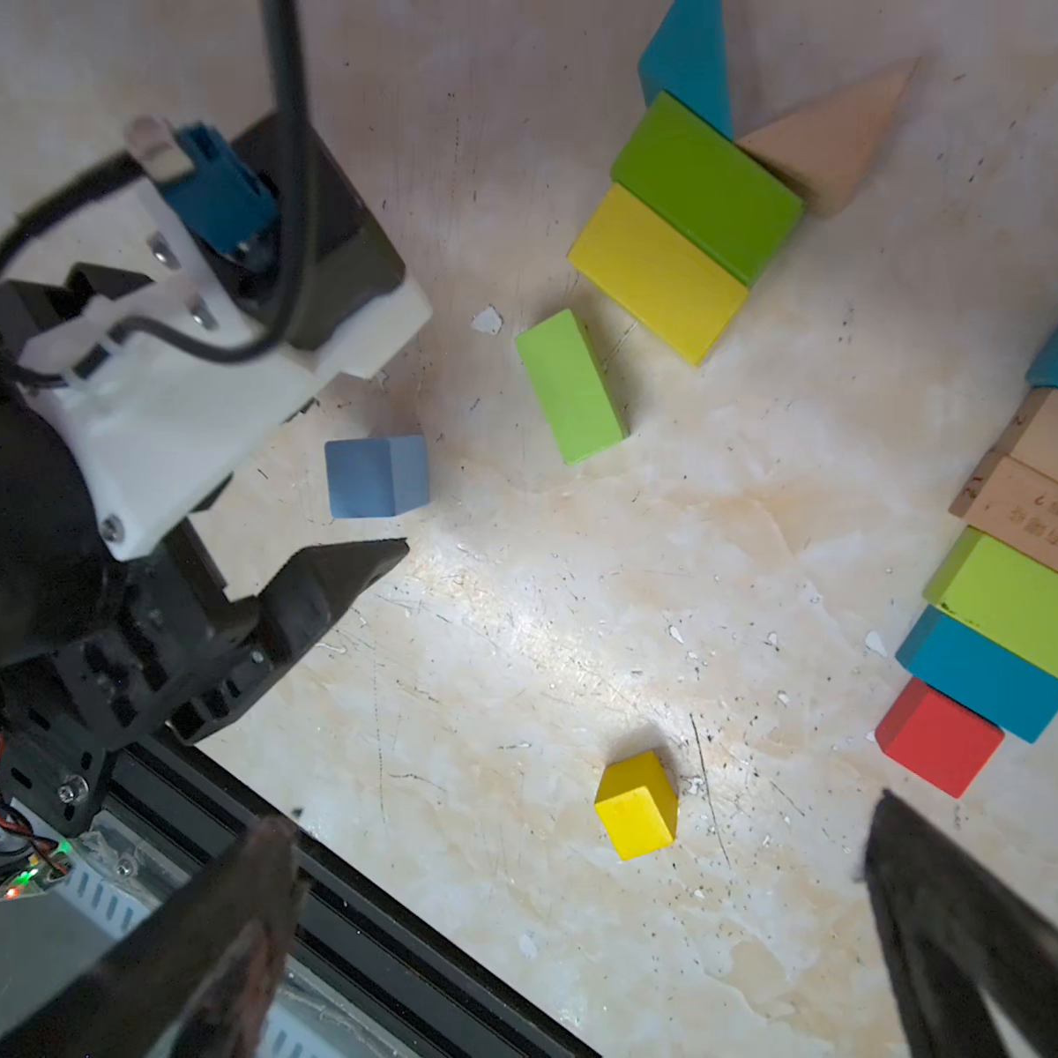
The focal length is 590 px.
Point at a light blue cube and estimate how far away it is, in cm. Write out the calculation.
Position in the image: (376, 468)
Endpoints: (328, 481), (427, 474)
Apparent span = √((427 − 328)² + (481 − 474)²) = 99 px
Physical span ≈ 4.0 cm
Depth = focal length × physical span ÷ apparent span = 590 × 4.0 ÷ 99 = 23.8 cm
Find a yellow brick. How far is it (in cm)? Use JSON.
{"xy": [634, 795], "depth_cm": 24.0}
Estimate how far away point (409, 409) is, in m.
0.265
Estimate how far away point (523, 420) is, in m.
0.254
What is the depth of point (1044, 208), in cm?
20.5
